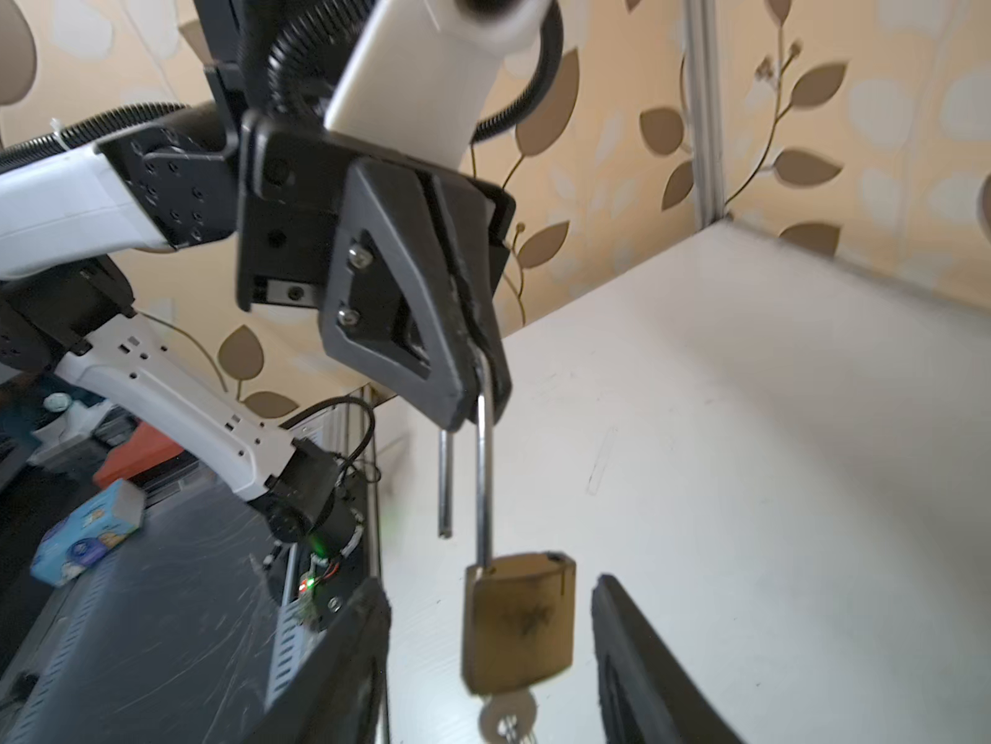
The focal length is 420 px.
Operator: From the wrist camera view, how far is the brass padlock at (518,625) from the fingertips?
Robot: 1.0 cm
